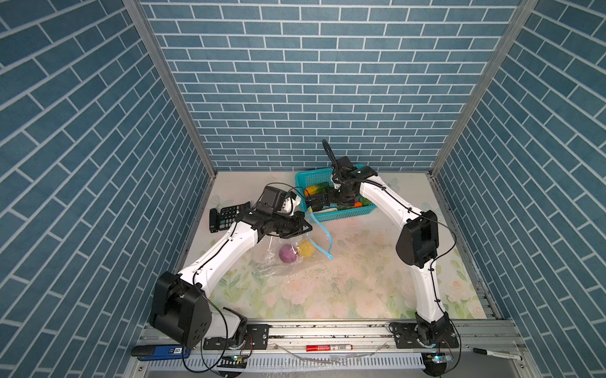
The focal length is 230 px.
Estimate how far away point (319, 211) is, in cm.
101.9
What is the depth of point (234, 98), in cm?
95.0
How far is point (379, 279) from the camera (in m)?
0.878
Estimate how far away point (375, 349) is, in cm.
73.8
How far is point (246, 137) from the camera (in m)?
1.101
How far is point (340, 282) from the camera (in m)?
0.866
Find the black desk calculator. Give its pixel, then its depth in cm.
(226, 213), 104.8 cm
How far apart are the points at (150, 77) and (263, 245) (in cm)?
73.0
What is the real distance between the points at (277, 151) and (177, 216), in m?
0.529
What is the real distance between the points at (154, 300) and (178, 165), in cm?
68.5
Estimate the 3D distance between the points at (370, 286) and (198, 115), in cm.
99.8
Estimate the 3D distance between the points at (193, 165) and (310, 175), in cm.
54.8
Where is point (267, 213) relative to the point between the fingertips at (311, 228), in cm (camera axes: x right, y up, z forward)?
-12.0, 6.6, -16.1
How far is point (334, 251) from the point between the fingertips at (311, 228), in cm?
21.8
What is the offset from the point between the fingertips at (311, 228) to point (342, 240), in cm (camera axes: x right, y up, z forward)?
12.8, -7.8, 18.5
